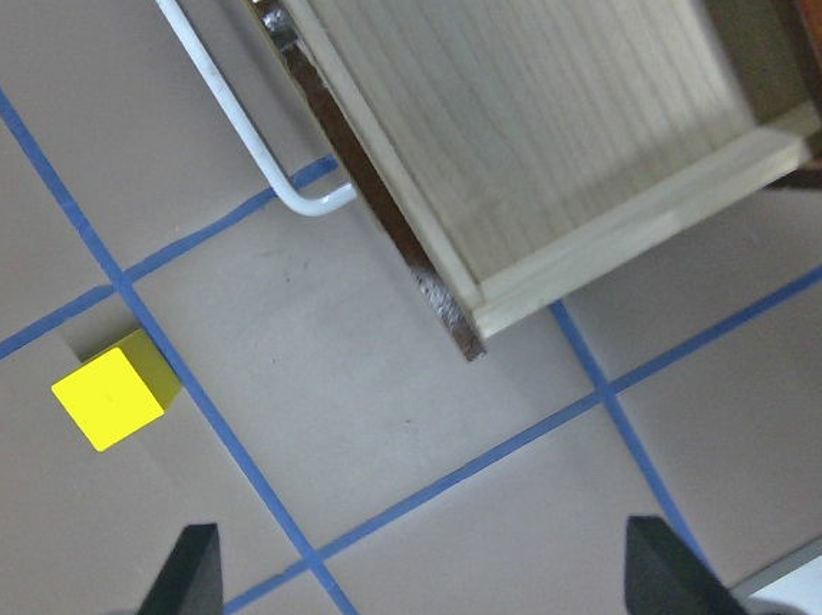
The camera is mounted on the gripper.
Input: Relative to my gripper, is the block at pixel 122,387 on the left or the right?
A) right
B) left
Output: B
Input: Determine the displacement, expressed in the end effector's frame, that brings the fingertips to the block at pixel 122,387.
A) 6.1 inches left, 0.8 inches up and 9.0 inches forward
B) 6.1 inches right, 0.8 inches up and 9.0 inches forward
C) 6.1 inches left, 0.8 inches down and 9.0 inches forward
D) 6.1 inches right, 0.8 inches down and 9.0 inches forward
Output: C
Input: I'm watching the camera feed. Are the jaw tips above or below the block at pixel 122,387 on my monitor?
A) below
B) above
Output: A
